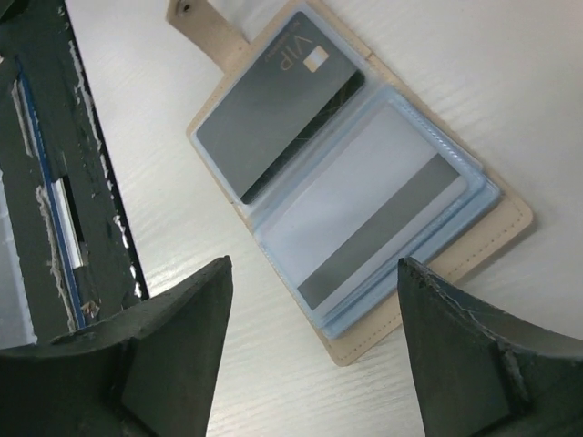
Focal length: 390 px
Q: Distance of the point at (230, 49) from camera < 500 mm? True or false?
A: true
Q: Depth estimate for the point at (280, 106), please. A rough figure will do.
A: 195 mm
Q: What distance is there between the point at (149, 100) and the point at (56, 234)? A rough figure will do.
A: 122 mm
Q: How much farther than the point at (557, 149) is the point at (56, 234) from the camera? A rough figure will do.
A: 153 mm
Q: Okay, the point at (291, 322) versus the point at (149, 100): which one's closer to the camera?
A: the point at (291, 322)
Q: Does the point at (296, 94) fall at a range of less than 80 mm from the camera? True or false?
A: false
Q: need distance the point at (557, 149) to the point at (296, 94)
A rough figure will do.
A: 114 mm
